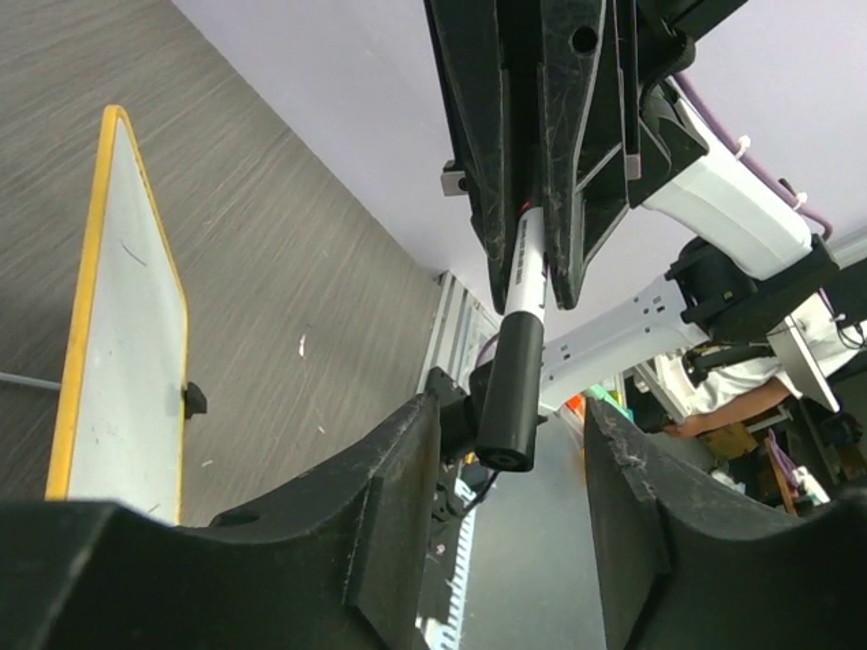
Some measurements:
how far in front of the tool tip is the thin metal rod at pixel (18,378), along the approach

around 13.3 cm

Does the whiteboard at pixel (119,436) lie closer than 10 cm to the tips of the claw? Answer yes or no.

no

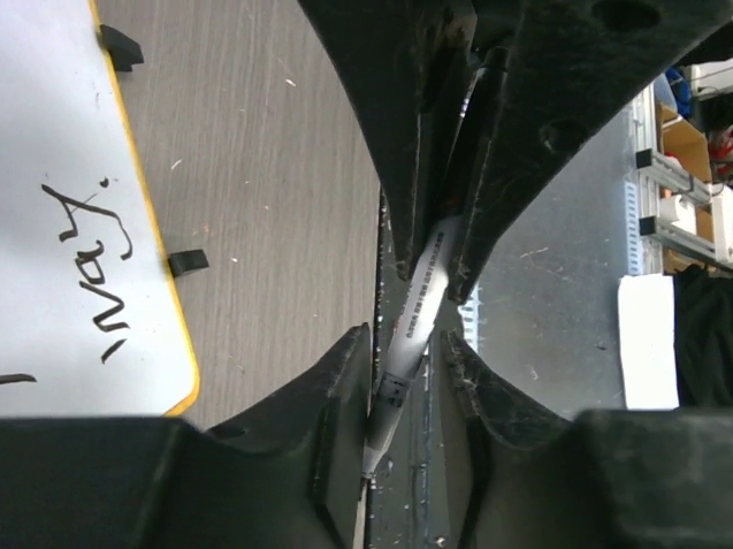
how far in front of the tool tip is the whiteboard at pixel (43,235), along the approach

around 6.5 cm

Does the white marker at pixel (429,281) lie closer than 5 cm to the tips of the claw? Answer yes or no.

yes

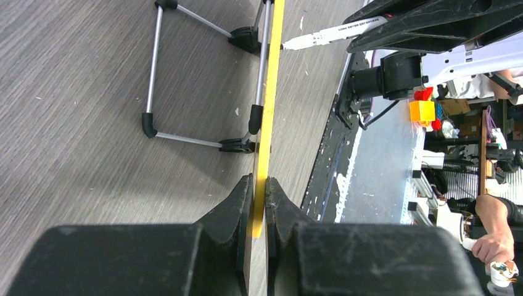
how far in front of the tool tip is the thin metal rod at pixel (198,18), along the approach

around 24.4 cm

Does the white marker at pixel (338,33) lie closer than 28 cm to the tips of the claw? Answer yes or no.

yes

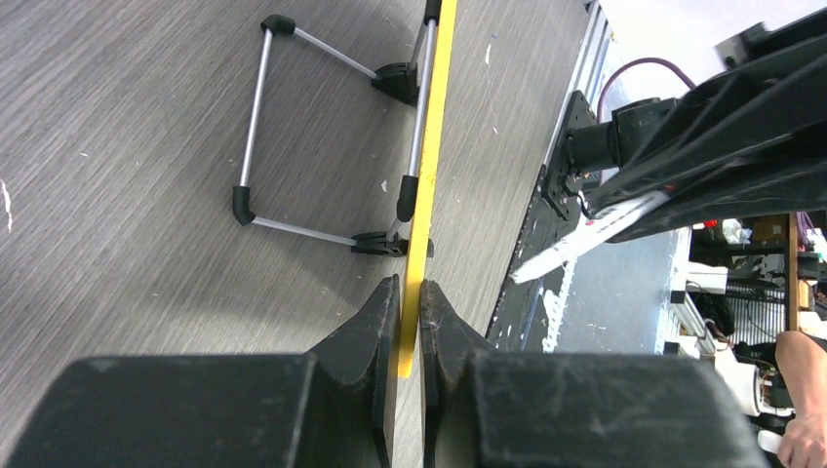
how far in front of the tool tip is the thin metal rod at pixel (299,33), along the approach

around 24.2 cm

